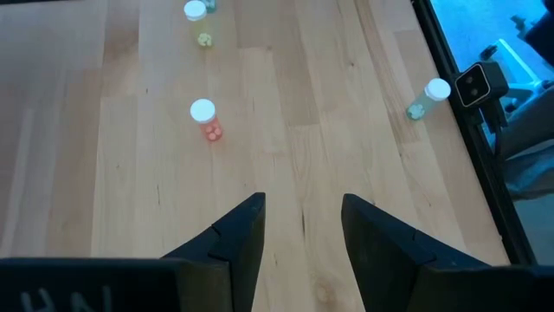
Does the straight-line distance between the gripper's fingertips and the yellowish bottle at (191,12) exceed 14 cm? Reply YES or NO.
YES.

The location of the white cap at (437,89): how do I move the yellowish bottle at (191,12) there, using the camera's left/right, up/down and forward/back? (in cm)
Right by 29.4 cm, down by 10.1 cm, back by 2.0 cm.

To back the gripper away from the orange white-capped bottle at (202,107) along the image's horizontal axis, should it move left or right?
Right.

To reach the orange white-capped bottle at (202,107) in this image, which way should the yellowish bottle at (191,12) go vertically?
Down.

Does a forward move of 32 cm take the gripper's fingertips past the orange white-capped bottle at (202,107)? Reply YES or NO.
YES.

